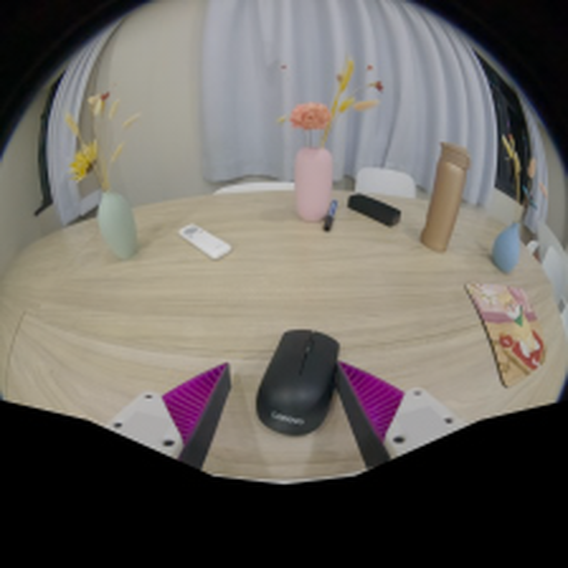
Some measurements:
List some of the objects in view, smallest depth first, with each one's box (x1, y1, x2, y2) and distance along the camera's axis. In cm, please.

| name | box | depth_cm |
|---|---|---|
| black computer mouse | [256, 330, 340, 436] | 13.9 |
| brown bottle | [421, 142, 469, 251] | 25.0 |
| artificial flower | [289, 101, 332, 129] | 26.4 |
| light green vase | [96, 190, 137, 259] | 29.0 |
| pink vase | [294, 147, 332, 221] | 34.6 |
| white remote control | [180, 226, 231, 259] | 35.6 |
| white chair | [355, 167, 416, 198] | 86.7 |

